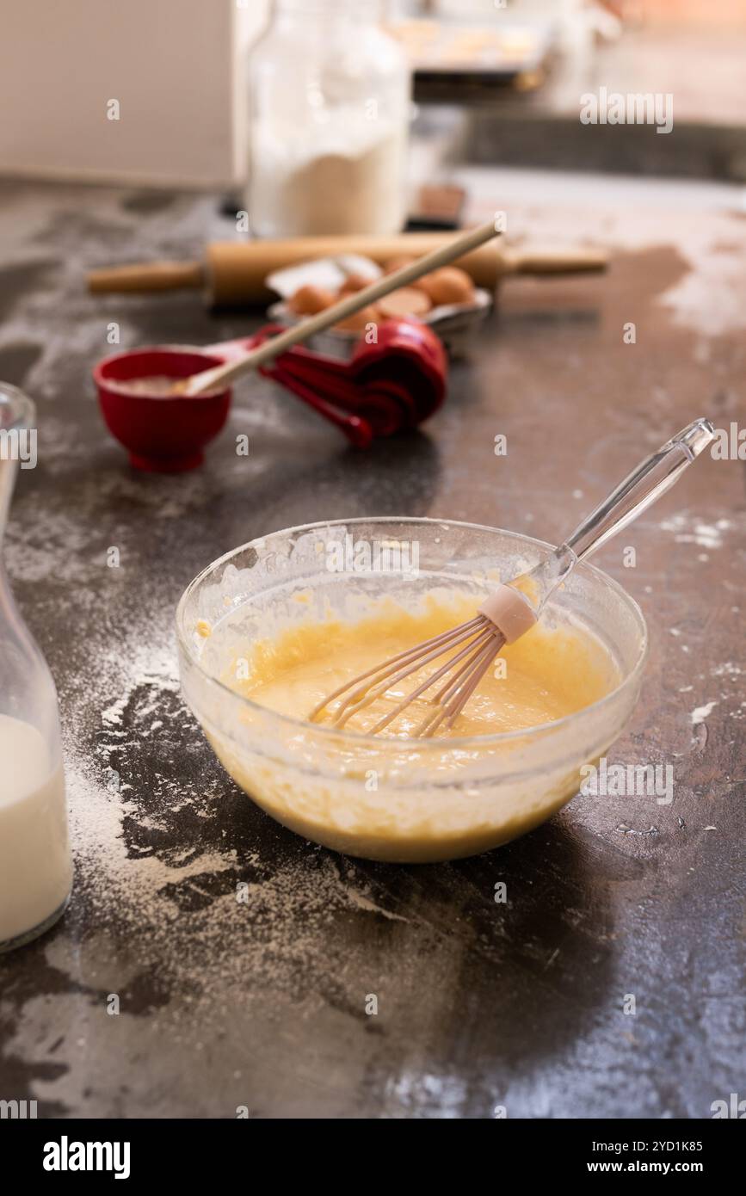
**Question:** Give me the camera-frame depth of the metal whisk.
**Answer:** 92.3 centimeters.

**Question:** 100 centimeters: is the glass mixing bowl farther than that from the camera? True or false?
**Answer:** False.

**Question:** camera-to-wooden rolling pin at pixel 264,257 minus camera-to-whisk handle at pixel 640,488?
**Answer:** 65.4 centimeters.

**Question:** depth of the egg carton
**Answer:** 155.0 centimeters.

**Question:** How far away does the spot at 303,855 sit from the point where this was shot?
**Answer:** 91.1 centimeters.

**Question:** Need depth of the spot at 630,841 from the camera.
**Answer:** 93.3 centimeters.

